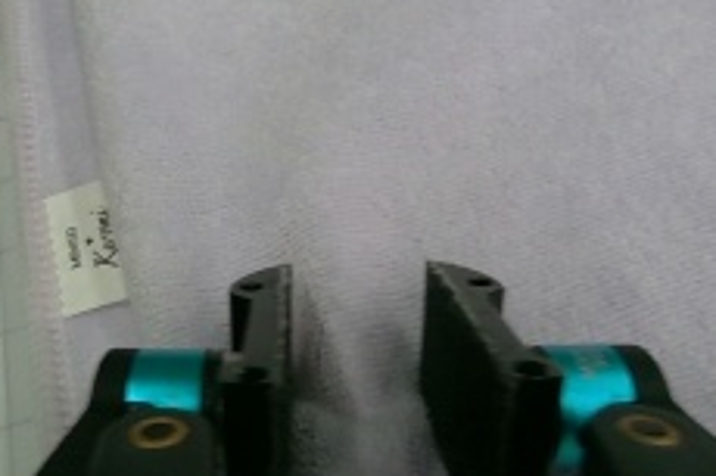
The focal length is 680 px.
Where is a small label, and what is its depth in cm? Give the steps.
Location: (91, 250)
Edge pixels: (55, 255), (113, 242)
Apparent span = √((113 − 55)² + (255 − 242)²) = 59 px
True span ≈ 1.1 cm
Depth = focal length × true span / apparent span = 680 × 1.1 / 59 = 12.7 cm
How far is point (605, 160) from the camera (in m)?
0.133
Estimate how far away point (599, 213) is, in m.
0.125
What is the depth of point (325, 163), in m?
0.140
